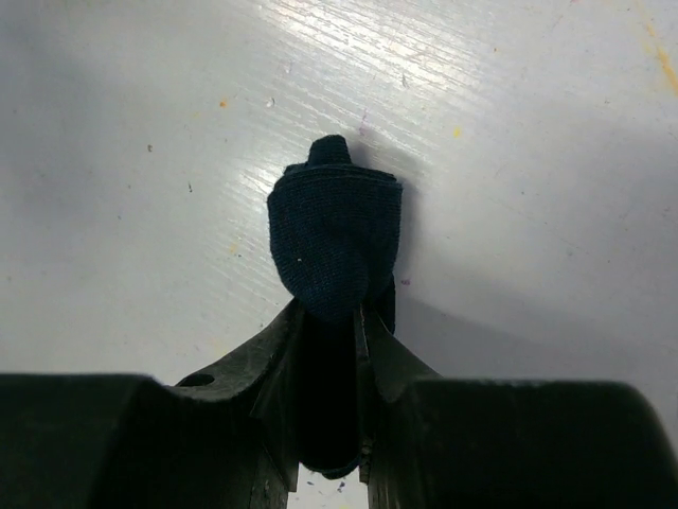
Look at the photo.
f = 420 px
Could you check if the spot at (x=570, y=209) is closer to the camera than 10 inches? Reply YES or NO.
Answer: YES
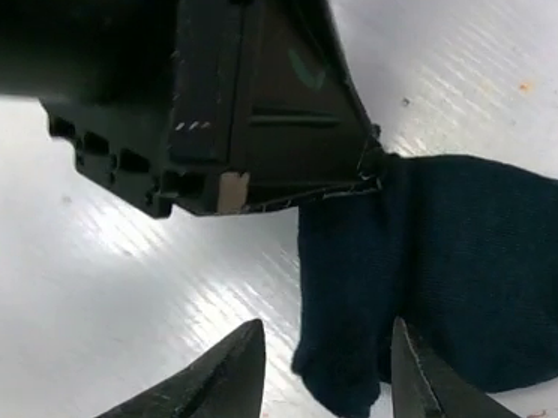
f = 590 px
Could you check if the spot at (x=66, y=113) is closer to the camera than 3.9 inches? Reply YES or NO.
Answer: NO
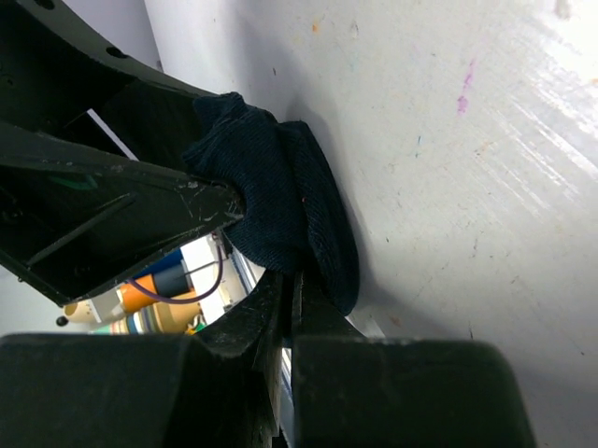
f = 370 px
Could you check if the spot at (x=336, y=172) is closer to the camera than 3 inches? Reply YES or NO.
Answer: NO
